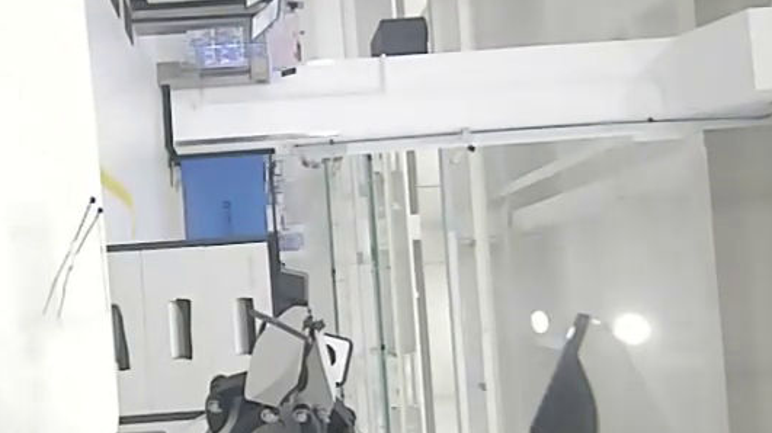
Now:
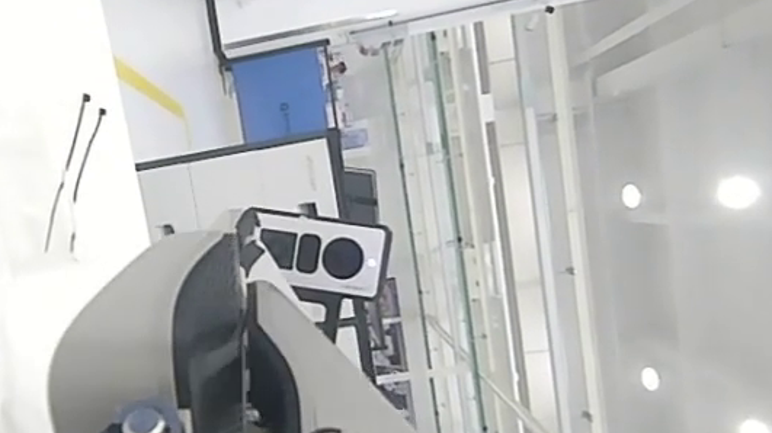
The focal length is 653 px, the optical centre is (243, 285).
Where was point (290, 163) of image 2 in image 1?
[233, 260]
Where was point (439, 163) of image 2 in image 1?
[368, 273]
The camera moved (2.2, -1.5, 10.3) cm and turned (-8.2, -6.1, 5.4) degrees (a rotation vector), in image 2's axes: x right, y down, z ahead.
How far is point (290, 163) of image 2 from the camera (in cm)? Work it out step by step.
In image 1: (233, 260)
Lens distortion: small
Without the rotation = (233, 260) rotated by (8.2, 6.1, -5.4) degrees = (296, 163)
Parallax in x = 296 − 290 = 6 px, too small to triangulate
Depth ≈ 117.0 cm
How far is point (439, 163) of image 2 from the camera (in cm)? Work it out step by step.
In image 1: (368, 273)
Lens distortion: small
Without the rotation = (368, 273) rotated by (8.2, 6.1, -5.4) degrees = (438, 161)
Parallax in y = 161 − 163 = -2 px, too small to triangulate
Depth ≈ 505.8 cm
